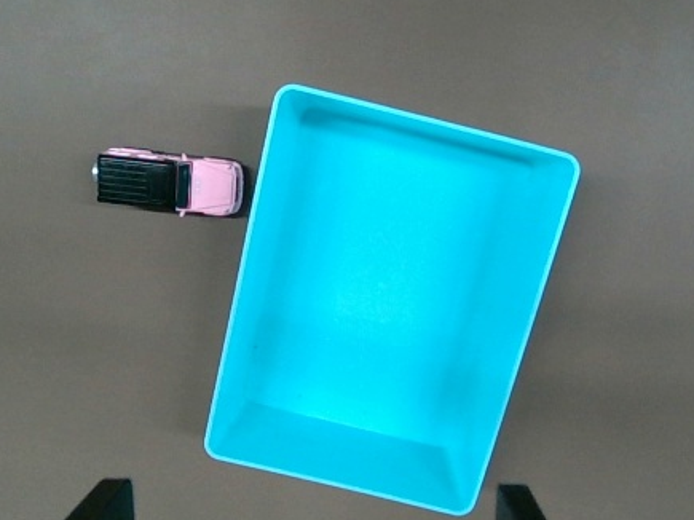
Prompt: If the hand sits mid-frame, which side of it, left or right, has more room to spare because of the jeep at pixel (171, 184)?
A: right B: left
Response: A

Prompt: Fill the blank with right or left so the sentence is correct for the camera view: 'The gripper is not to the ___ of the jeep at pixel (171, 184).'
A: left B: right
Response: A

